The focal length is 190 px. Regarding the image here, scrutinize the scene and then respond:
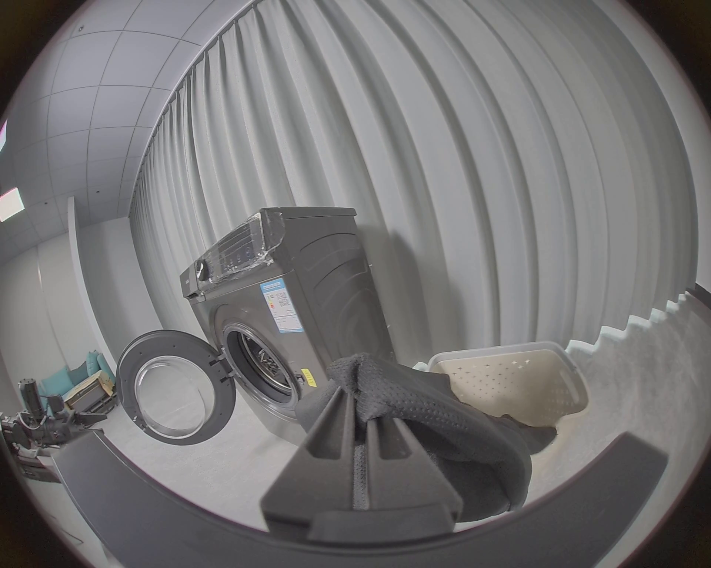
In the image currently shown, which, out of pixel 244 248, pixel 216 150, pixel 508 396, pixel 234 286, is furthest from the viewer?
pixel 216 150

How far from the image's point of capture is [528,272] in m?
0.587

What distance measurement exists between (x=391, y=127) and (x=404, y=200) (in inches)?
12.40

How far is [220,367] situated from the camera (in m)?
0.576

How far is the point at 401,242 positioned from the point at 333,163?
43.6 centimetres

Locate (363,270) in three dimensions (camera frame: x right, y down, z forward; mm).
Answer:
(25, -42, 635)

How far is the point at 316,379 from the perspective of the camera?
1.295 feet

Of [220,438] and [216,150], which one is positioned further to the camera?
[216,150]

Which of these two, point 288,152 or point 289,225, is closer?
point 289,225

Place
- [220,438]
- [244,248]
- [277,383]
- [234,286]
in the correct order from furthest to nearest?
[220,438], [277,383], [234,286], [244,248]

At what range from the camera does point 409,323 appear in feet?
2.981

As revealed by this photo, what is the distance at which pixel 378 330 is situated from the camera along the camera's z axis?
2.124 ft

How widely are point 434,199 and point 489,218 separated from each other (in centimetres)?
23.2

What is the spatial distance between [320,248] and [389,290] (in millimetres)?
482

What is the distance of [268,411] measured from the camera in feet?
1.975

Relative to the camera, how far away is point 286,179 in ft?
2.984

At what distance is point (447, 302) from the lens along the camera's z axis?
2.628 feet

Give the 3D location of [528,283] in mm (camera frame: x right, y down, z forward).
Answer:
(675, 4, 596)

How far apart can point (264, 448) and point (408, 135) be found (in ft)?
5.016

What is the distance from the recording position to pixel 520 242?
57.9 cm

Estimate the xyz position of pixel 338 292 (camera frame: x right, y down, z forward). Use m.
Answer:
(-0.044, 0.024, 0.474)

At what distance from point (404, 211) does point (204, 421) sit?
3.646 ft

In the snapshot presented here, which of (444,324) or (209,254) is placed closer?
(209,254)
